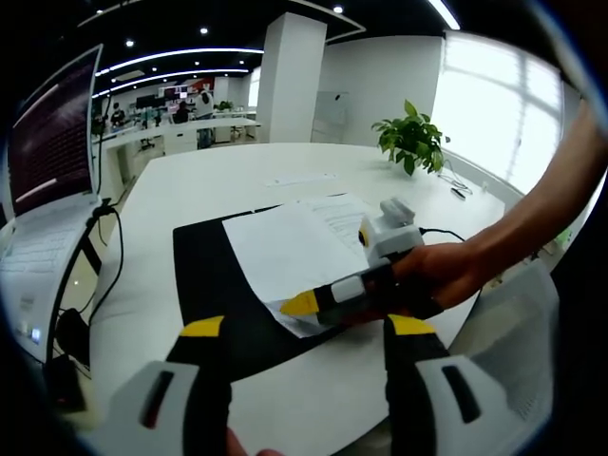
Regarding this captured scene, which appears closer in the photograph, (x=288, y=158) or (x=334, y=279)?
(x=334, y=279)

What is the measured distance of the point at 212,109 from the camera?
11.608 ft

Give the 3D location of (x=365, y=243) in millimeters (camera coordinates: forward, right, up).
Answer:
(249, 76, -21)

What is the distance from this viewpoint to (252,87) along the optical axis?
5.769m

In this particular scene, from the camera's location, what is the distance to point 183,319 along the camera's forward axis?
0.680 feet

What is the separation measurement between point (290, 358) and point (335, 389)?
0.212 ft

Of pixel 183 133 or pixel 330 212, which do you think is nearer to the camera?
pixel 330 212

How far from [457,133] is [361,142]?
1557 millimetres

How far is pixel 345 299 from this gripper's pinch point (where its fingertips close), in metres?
0.092

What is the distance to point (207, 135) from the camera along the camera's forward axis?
382.1cm

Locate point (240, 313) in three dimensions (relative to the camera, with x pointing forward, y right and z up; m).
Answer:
(0.234, -0.086, -0.113)

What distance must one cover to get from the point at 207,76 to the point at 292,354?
27.199 ft

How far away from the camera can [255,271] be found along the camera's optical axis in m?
0.297

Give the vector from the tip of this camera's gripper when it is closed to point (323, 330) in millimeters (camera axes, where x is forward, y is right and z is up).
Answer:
(112, 18, -71)

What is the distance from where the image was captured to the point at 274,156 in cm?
86.0

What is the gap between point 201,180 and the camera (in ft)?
1.870

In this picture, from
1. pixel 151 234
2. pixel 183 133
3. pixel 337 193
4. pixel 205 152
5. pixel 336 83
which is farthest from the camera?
pixel 336 83

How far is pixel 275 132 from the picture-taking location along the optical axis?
105.87 inches

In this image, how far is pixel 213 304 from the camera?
0.238m

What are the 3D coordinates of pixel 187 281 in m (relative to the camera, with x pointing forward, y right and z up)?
(0.258, -0.181, -0.082)

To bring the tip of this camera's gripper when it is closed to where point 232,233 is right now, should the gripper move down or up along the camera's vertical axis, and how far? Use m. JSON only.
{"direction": "up", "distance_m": 0.048}

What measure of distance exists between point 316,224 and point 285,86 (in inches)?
109.24

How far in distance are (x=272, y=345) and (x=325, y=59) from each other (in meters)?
4.346

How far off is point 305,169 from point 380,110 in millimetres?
2511

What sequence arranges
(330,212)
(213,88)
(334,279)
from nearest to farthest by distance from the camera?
(334,279), (330,212), (213,88)

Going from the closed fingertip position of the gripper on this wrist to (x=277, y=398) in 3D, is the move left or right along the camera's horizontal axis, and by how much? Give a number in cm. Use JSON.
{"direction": "left", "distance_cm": 3.4}

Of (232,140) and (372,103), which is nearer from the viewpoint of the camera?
(372,103)
